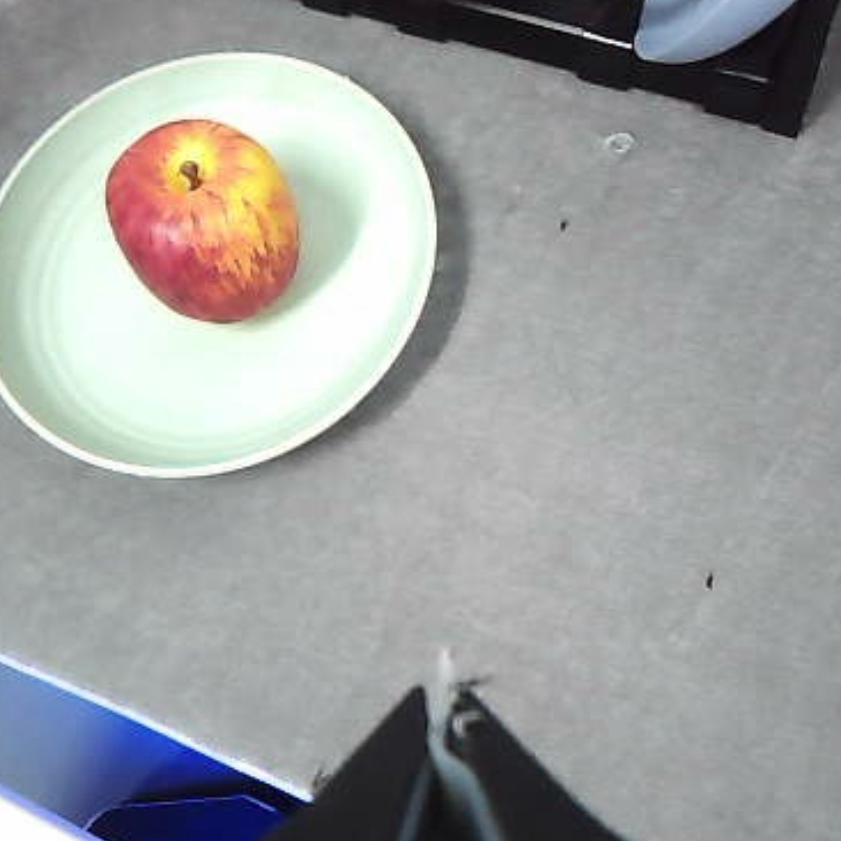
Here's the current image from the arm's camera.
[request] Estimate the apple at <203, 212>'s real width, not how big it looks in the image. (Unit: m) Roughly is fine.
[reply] 0.07 m wide.
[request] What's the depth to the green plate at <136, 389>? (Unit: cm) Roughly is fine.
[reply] I'd estimate 44 cm.
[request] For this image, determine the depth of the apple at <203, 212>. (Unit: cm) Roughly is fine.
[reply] I'd estimate 38 cm.
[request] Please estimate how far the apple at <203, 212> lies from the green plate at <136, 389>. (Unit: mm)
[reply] It's about 90 mm.
